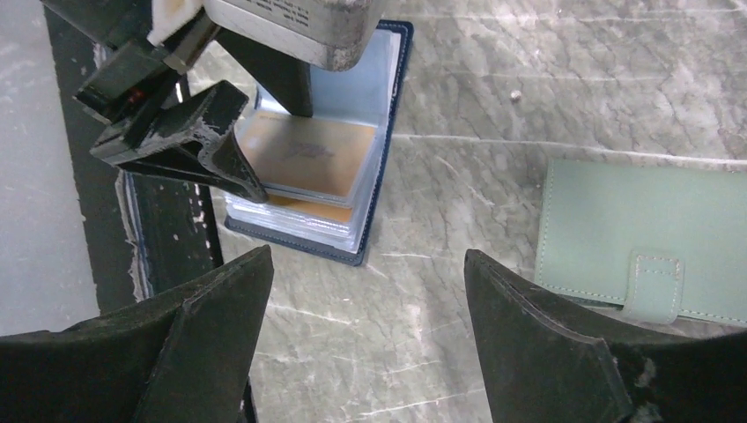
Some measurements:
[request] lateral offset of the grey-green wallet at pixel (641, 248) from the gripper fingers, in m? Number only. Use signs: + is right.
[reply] 0.131
